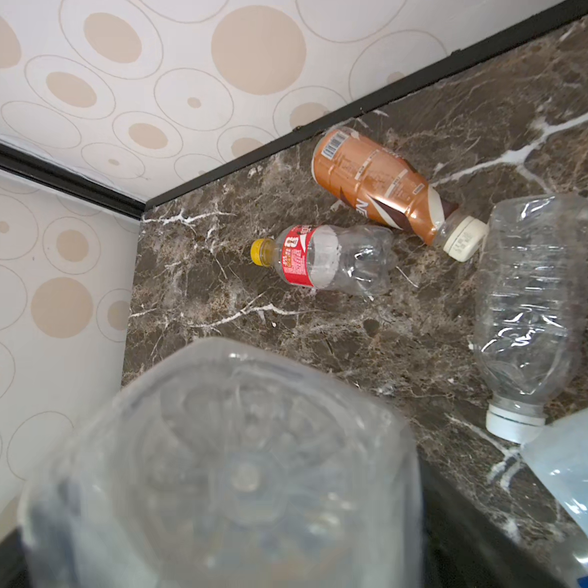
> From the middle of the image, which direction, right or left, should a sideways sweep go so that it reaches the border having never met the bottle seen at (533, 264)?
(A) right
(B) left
(B) left
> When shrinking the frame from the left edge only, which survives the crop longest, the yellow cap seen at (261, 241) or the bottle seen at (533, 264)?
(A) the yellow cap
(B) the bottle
(B) the bottle
